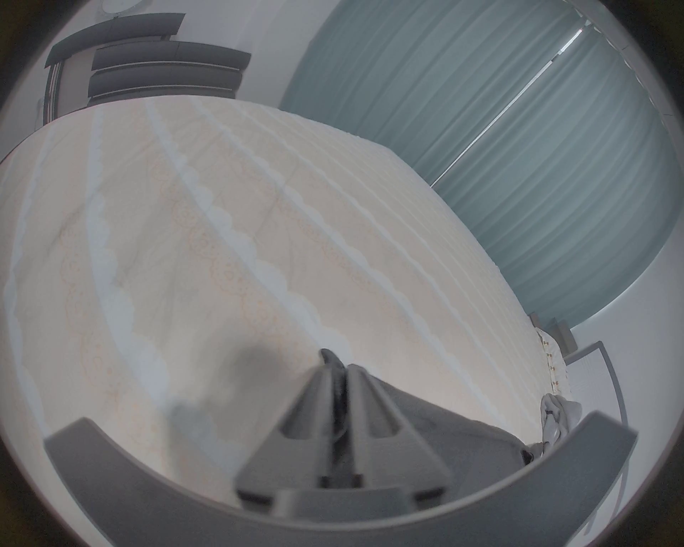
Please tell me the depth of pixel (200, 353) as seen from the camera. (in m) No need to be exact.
about 0.07 m

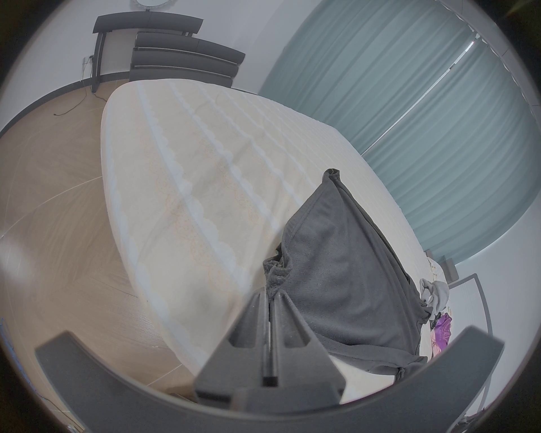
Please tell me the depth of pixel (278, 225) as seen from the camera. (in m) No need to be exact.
about 0.19 m

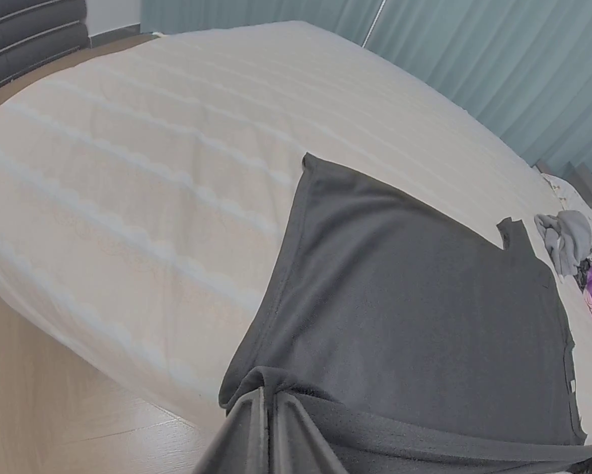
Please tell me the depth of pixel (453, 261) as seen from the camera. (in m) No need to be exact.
about 0.32 m

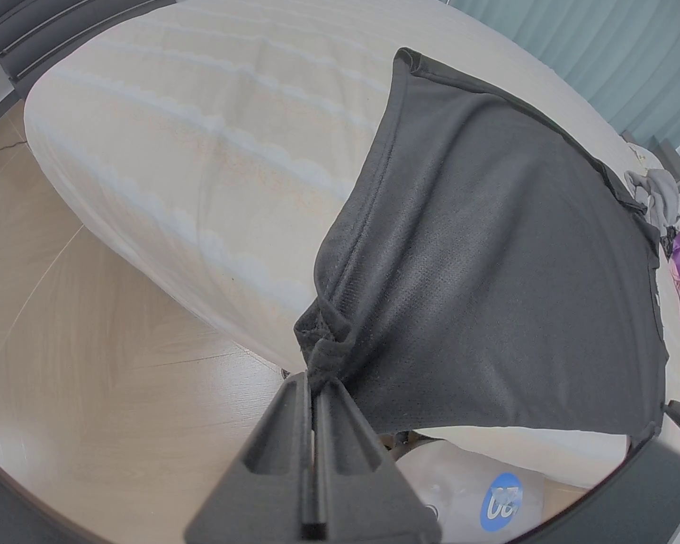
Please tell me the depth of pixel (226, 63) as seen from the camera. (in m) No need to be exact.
about 0.18 m

